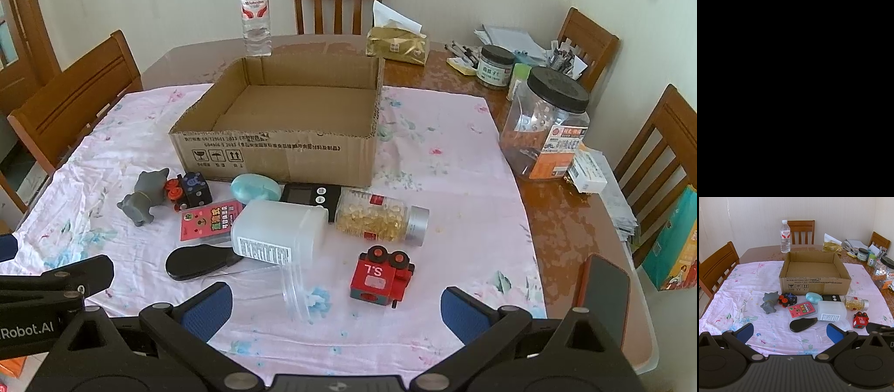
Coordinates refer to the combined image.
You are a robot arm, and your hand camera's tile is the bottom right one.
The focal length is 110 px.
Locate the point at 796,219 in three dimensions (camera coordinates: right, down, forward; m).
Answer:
(0.012, -0.949, 1.185)

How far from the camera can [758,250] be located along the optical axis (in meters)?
0.757

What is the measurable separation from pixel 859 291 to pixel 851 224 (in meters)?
1.326

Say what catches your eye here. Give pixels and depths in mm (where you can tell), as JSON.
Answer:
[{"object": "water bottle", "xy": [785, 239]}, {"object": "red card pack", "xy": [801, 309], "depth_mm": 353}, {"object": "teal oval case", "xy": [813, 297], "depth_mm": 364}, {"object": "black flat case", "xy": [803, 324], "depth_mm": 312}, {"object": "grey toy animal", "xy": [769, 302], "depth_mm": 329}, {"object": "open empty cardboard box", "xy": [815, 285], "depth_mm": 378}]

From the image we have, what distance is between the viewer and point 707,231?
1.090 meters

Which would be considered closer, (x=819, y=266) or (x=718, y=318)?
(x=718, y=318)

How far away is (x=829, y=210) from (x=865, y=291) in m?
1.250

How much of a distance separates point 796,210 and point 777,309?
131.8 centimetres

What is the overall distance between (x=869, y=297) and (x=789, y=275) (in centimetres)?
36.2

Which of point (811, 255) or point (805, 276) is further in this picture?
point (811, 255)

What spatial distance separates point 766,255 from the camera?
0.686 m

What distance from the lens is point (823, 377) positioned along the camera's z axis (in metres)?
0.042

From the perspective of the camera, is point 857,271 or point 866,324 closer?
point 866,324

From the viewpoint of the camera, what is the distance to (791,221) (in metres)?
1.171

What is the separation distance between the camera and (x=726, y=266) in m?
0.619

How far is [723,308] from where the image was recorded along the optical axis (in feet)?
1.187

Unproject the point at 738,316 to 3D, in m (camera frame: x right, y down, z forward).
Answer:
(-0.195, 0.072, 0.338)

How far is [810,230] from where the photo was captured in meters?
1.243
